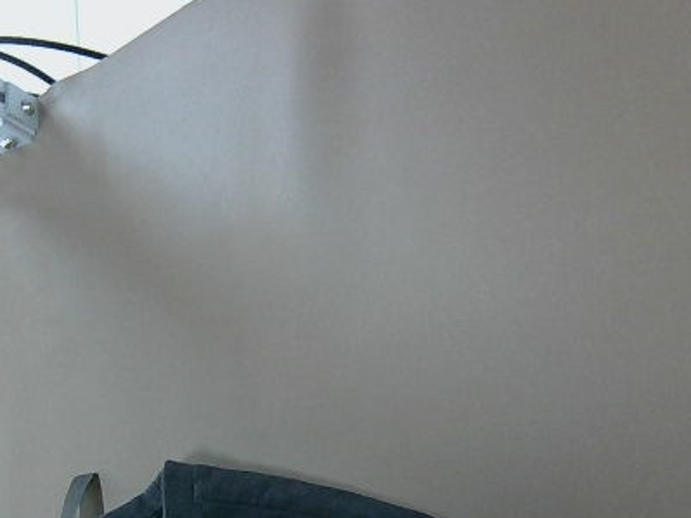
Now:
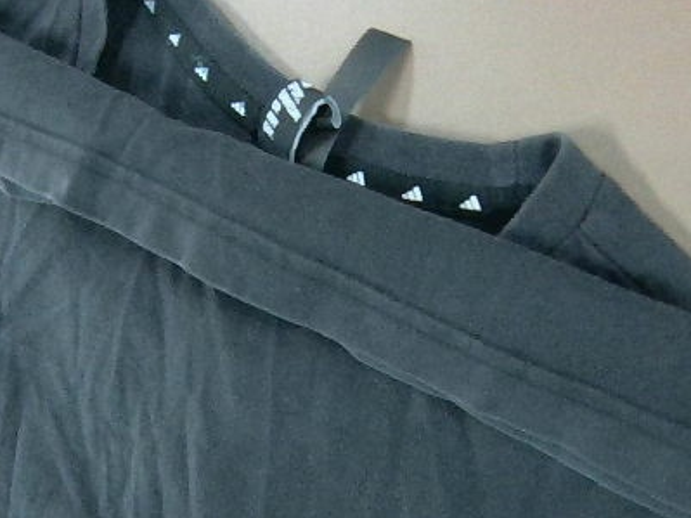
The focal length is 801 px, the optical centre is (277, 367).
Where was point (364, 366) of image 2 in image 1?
out of view
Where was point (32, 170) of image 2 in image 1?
out of view
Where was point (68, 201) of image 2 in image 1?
out of view
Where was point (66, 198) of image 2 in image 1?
out of view
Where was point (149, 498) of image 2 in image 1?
out of view
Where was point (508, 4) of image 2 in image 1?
out of view
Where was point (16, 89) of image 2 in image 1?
out of view
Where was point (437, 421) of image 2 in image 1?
out of view
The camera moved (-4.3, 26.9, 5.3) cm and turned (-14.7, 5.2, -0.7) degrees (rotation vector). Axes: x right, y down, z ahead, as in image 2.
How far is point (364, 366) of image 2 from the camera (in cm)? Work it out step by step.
In image 1: out of view, so can't triangulate
Depth ~ 26.7 cm
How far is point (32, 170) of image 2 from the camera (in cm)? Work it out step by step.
In image 1: out of view, so can't triangulate
Depth ~ 31.0 cm
